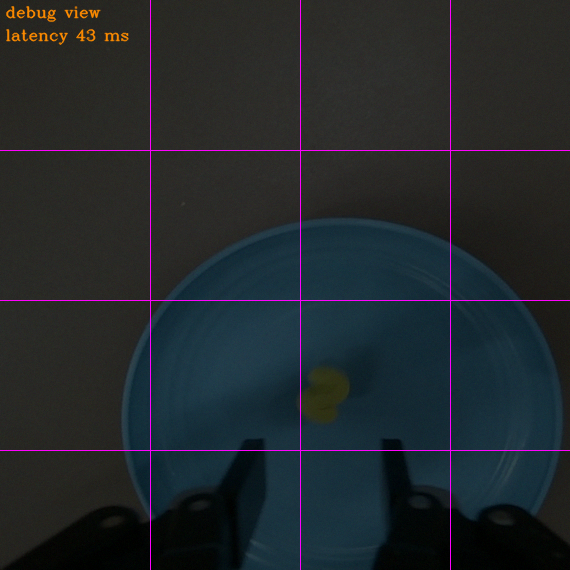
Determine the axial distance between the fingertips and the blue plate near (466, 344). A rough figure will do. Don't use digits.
Five centimetres
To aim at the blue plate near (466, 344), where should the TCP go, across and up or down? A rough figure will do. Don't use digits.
Right by six centimetres, up by three centimetres
